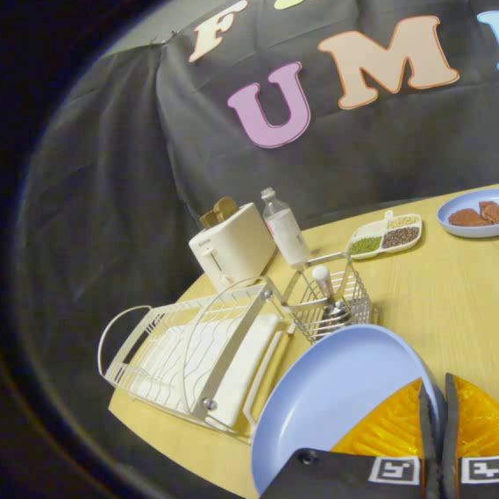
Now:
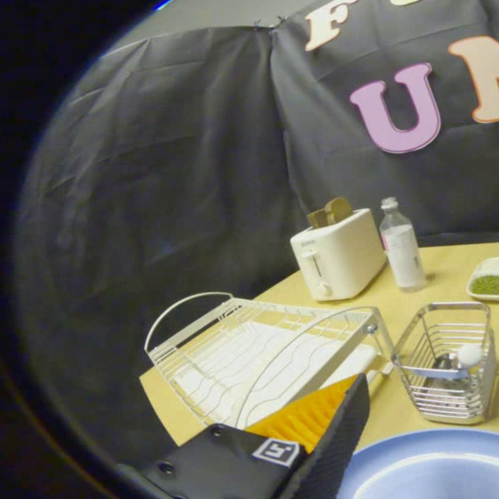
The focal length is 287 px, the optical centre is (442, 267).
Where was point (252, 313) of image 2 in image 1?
[173, 317]
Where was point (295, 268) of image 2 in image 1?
[200, 269]
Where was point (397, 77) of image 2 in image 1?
[270, 78]
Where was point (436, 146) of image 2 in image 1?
[307, 135]
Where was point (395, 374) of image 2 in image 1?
[296, 331]
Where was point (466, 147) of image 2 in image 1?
[335, 133]
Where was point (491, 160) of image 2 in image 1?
[356, 141]
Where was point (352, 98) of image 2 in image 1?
[229, 102]
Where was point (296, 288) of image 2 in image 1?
[205, 287]
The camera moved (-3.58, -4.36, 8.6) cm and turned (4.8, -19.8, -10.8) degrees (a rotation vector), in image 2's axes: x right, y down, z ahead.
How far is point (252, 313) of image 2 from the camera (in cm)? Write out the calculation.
Same point in image 1: (173, 317)
Lens distortion: too large to triangulate
Depth ≈ 59.5 cm
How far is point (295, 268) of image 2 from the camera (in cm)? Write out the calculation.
Same point in image 1: (200, 269)
Lens distortion: too large to triangulate
Depth ≈ 100.5 cm
